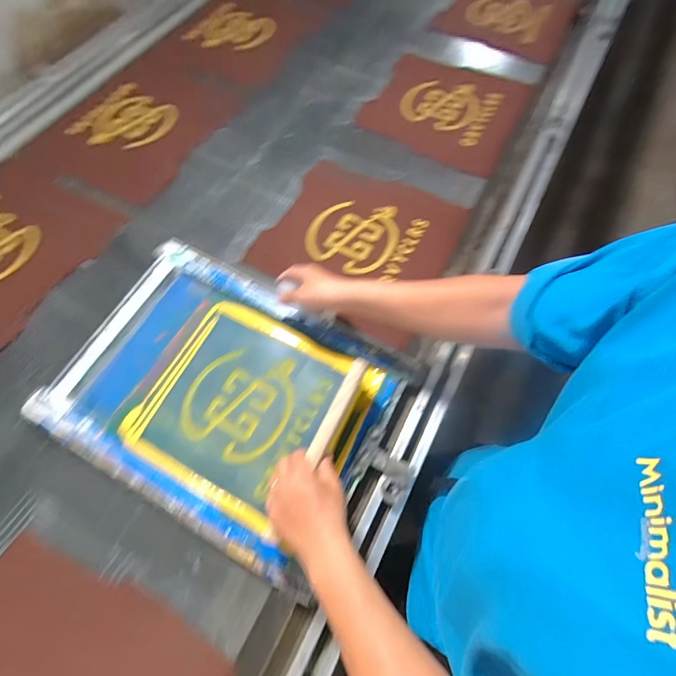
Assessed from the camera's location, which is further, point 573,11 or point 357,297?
point 573,11

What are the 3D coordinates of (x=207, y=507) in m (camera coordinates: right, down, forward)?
(-0.205, 0.267, 0.551)

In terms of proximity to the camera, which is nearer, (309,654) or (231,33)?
(309,654)

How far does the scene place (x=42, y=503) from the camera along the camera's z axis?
1.911ft

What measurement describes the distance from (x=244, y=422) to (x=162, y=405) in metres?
0.158

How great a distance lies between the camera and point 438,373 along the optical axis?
614 millimetres

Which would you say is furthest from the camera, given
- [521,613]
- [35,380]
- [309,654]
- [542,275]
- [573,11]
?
[573,11]

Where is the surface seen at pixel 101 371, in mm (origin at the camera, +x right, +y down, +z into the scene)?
(-429, 62, 636)

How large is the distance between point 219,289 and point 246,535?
1.433 ft

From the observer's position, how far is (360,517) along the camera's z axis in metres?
0.536

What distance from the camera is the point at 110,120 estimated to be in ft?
2.935

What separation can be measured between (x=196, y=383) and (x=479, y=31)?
1.541m

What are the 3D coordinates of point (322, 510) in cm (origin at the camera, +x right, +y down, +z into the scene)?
(-1.8, 19.5, 39.6)

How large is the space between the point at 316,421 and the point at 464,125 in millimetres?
911

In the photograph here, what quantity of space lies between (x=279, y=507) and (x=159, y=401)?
0.351 m

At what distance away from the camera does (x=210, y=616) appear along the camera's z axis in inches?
20.04

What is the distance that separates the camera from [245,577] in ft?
1.737

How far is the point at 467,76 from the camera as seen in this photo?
1.242m

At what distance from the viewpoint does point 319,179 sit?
813 mm

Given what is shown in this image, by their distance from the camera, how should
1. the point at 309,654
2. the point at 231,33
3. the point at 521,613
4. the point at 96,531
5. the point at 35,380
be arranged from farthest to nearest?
the point at 231,33, the point at 35,380, the point at 96,531, the point at 309,654, the point at 521,613

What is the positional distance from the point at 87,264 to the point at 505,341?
78.7 centimetres

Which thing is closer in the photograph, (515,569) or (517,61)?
(515,569)

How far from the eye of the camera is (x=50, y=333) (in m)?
0.668
